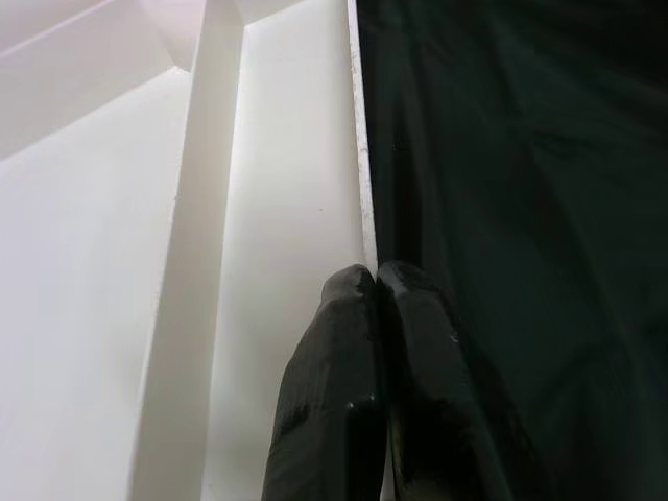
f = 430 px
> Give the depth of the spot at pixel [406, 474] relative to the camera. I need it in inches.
2.6 inches
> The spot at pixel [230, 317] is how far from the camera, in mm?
144 millimeters
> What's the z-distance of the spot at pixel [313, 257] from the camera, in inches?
5.8 inches
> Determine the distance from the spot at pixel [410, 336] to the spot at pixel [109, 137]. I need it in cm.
21.3 centimeters
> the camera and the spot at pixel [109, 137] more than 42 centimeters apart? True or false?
false
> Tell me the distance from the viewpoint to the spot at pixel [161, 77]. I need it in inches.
8.9 inches
